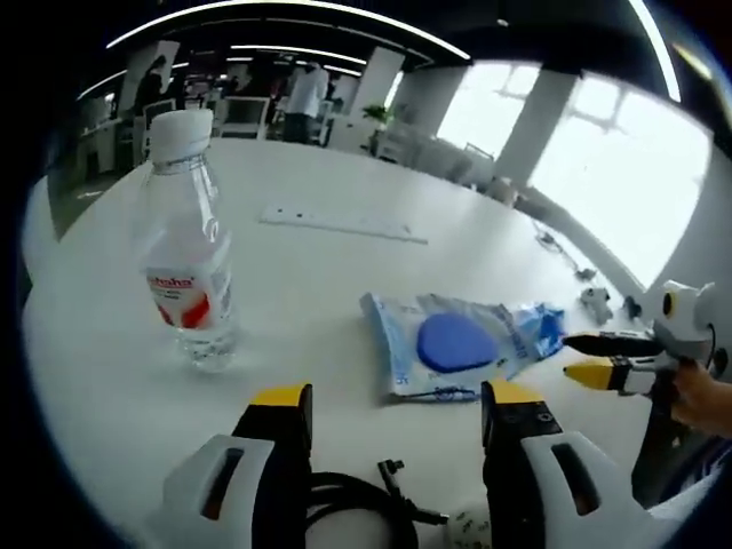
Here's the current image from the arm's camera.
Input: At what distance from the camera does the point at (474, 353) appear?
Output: 248 millimeters.
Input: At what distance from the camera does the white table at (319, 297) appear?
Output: 251 millimeters.
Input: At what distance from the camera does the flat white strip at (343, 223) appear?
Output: 387 millimeters.
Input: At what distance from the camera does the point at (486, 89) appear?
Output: 2611 millimeters.
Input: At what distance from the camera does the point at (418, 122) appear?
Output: 4185 millimeters.
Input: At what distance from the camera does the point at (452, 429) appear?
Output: 183 millimeters.
